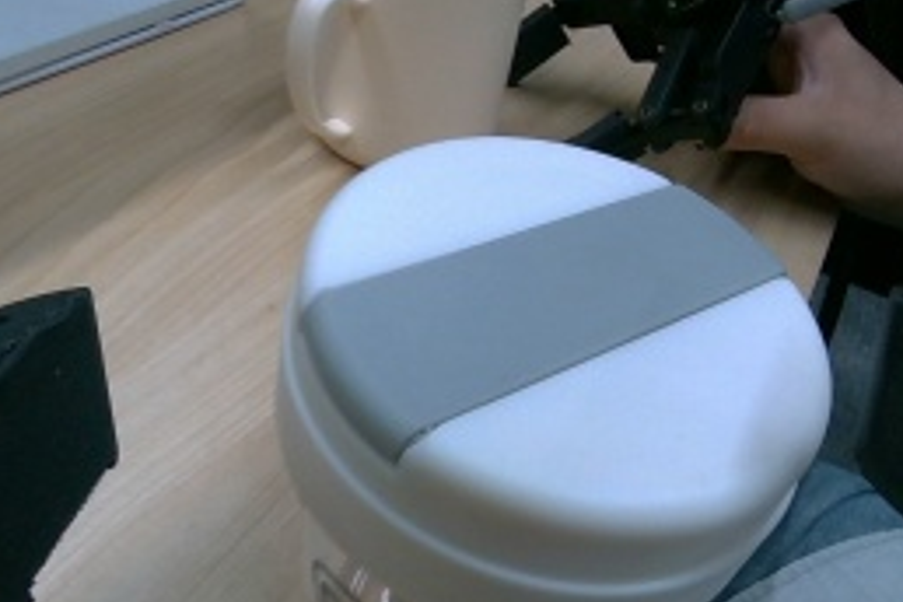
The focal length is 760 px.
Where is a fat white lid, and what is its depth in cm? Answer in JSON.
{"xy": [558, 393], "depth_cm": 9.7}
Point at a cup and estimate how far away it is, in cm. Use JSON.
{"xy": [400, 33], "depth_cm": 27.1}
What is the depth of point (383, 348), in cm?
9.7
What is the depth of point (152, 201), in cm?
28.6
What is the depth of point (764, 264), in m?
0.124
